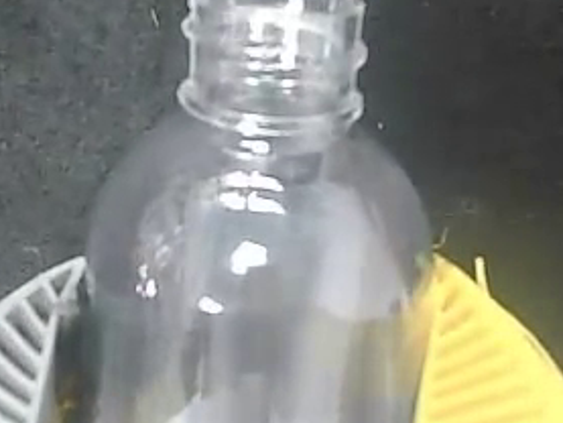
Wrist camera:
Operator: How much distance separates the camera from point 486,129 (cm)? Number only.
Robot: 16.8
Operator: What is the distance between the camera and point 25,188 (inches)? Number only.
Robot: 6.8
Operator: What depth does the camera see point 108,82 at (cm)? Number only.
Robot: 16.4
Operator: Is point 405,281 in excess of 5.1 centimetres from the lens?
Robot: Yes.
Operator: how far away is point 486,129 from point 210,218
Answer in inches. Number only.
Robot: 3.1
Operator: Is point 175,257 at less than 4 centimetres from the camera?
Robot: No.
